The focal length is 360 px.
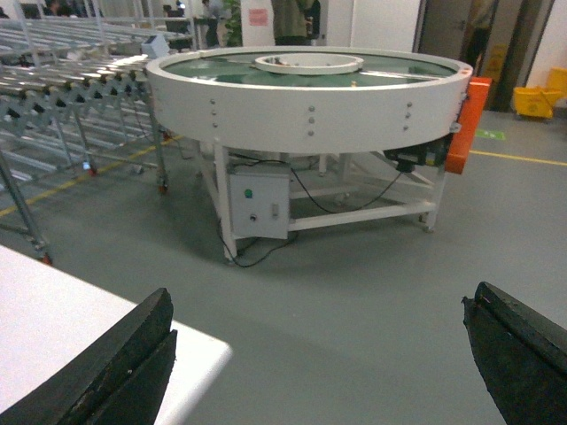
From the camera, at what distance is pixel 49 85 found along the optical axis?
154.2 centimetres

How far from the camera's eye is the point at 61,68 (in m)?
1.91

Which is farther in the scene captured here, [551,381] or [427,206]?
[427,206]

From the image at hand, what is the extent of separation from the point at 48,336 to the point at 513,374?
0.46 m

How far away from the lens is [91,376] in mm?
66

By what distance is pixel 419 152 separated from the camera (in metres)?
1.68

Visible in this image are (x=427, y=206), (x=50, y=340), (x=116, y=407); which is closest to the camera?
(x=116, y=407)

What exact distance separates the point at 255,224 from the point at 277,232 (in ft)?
0.35

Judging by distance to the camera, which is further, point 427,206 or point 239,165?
point 427,206

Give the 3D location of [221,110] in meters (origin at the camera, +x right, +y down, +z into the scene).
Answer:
(-0.262, -0.419, 1.332)

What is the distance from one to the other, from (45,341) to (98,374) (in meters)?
0.41

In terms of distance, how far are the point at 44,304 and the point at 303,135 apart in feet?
3.35

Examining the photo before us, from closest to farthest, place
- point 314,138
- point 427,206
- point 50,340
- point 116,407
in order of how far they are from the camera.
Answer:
point 116,407 < point 50,340 < point 314,138 < point 427,206

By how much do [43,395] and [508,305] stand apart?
3.94 inches

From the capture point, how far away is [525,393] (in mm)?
80

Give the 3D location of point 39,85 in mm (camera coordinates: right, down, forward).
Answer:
(-1076, -588, 1523)

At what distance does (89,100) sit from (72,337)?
5.544 ft

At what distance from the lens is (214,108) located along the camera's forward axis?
133.9cm

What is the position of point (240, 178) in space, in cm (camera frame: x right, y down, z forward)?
(-21.1, -18.2, 148.5)

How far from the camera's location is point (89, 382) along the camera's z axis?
0.07 m

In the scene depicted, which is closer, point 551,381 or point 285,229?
point 551,381

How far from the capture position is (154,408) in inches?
3.55

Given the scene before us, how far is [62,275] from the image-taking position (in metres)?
0.49
